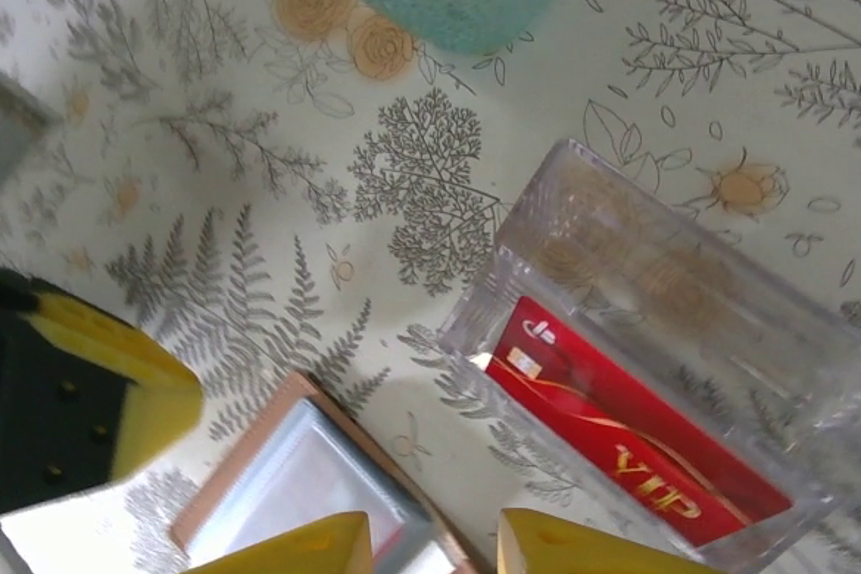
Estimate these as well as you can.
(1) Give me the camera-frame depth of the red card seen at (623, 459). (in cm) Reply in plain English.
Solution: The red card seen at (623, 459) sits 17.3 centimetres from the camera.
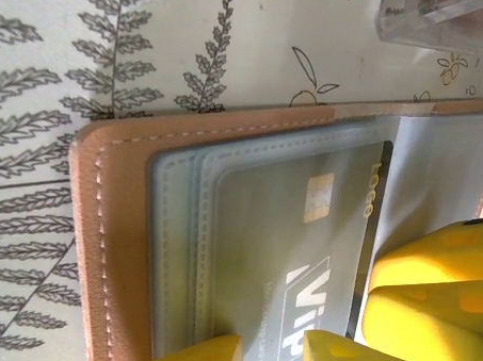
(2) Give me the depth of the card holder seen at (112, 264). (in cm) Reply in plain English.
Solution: The card holder seen at (112, 264) sits 7.1 centimetres from the camera.
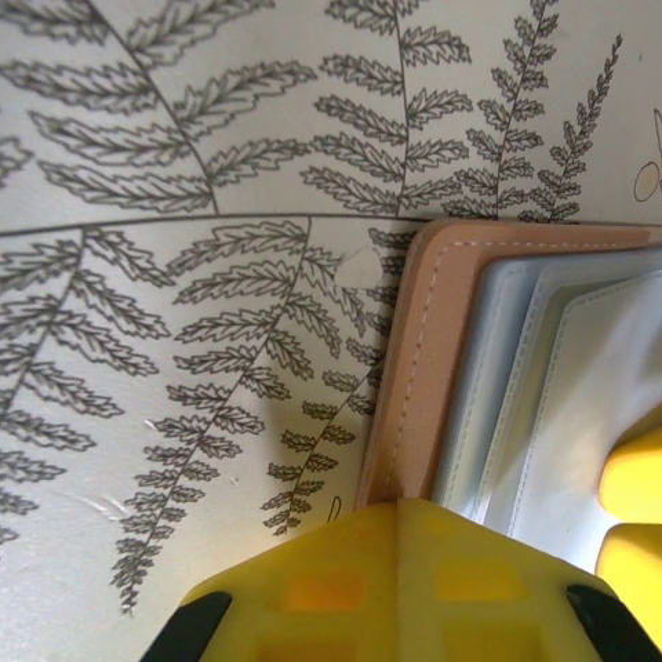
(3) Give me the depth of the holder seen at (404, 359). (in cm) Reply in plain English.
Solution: The holder seen at (404, 359) sits 7.9 centimetres from the camera.
